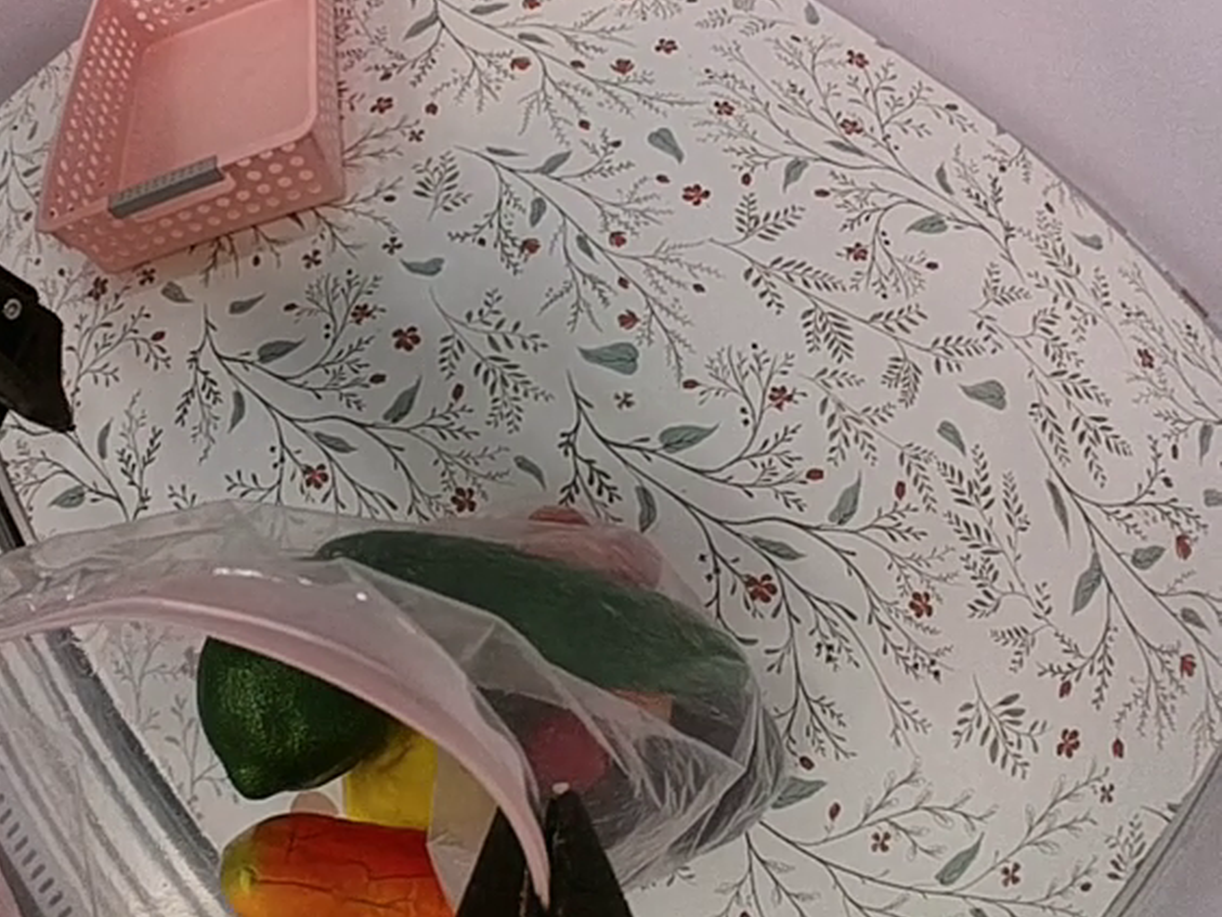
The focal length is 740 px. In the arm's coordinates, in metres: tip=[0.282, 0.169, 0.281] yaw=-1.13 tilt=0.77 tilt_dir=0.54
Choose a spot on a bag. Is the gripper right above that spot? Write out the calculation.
Bag: pixel (79, 857)
Spot straight below the gripper: (594, 719)
Error right in the image: about -0.314 m
Error up in the image: about -0.106 m
Image right, in the arm's axes = (cos(yaw), sin(yaw)) = (cos(-1.13), sin(-1.13)) = (0.427, -0.904)
Image up, in the arm's axes = (-sin(yaw), cos(yaw)) = (0.904, 0.427)
Move = error right * image right + error up * image up = -0.314 * (0.427, -0.904) + (-0.106) * (0.904, 0.427) = (-0.230, 0.239) m
Target = tip + move = (0.282, 0.169) + (-0.230, 0.239) = (0.052, 0.408) m
Length of the move = sqrt((-0.230)^2 + 0.239^2) = 0.332 m
Lined up (within 0.02 m)? 0.332 >= 0.02, so no
